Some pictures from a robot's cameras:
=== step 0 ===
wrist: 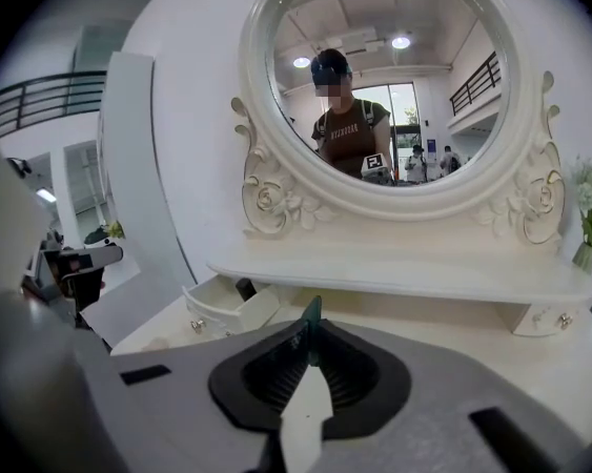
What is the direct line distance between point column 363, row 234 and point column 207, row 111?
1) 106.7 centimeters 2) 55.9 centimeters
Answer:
2
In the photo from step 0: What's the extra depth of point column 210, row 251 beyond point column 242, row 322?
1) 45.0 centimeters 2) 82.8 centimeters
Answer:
1
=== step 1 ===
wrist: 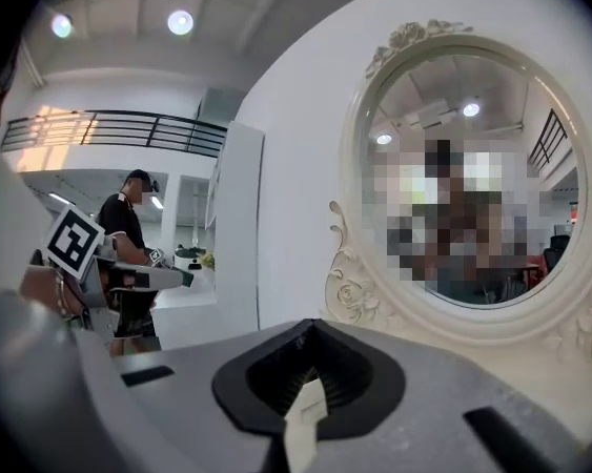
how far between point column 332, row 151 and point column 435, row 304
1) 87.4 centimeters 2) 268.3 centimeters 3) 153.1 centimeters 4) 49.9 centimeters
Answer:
4
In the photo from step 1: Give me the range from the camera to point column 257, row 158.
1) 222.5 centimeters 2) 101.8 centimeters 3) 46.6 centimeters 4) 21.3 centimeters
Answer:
2
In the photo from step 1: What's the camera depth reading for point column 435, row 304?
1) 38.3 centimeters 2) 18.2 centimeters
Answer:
2
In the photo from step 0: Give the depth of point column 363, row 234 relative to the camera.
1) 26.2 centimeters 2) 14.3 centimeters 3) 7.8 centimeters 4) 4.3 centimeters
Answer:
1
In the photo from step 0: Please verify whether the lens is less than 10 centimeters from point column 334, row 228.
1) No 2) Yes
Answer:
1
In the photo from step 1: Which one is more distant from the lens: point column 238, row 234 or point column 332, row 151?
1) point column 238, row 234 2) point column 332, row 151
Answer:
1
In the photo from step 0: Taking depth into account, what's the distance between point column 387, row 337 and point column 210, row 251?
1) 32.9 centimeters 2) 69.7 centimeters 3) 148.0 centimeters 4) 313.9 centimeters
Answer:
2
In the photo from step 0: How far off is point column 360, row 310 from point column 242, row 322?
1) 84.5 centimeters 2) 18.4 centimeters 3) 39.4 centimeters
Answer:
2
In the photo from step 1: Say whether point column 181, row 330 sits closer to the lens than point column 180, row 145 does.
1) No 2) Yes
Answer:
2
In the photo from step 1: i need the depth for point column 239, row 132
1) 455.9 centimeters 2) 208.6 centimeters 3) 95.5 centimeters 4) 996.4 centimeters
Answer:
3
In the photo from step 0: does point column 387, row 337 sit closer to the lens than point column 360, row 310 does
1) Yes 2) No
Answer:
1
